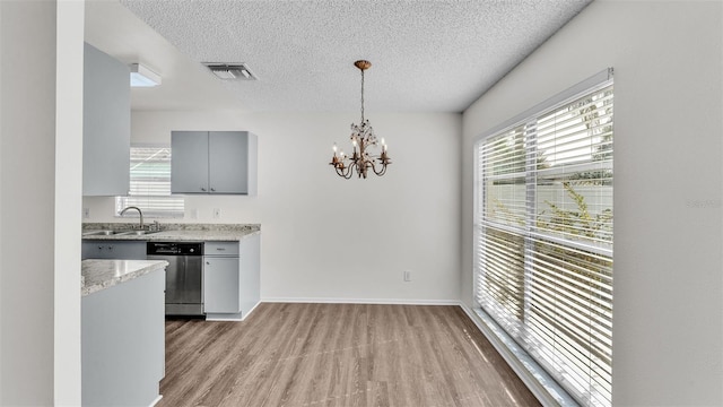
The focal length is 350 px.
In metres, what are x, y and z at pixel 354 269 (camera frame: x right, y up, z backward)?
(-0.09, -0.84, -4.40)

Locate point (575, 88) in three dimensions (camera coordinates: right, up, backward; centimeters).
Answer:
(120, 64, -194)

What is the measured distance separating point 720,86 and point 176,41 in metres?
2.89

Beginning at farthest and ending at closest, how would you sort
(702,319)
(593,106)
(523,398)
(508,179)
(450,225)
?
(450,225)
(508,179)
(523,398)
(593,106)
(702,319)

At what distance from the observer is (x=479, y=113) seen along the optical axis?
3.64 metres

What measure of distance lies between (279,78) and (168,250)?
216cm

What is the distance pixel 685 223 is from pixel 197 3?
2.54 meters

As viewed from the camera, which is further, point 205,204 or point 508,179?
point 205,204

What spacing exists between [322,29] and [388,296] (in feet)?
10.5

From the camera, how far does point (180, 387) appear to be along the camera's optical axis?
2441 millimetres

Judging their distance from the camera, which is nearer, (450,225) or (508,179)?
(508,179)

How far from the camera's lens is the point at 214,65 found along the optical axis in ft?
9.23

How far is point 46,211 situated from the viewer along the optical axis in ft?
2.72

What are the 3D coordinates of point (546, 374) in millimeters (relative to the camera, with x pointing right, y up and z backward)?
(1239, -1148, -2320)

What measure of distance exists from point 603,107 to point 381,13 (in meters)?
1.31

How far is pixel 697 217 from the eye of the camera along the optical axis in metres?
1.25

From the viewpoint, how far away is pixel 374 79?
3.11 meters

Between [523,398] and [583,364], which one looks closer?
[583,364]

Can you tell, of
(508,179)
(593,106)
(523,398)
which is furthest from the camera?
(508,179)

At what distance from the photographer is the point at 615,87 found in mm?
1679

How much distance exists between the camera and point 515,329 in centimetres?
285

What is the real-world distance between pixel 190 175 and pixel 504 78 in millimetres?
3500

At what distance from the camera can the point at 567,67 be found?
2.05 metres
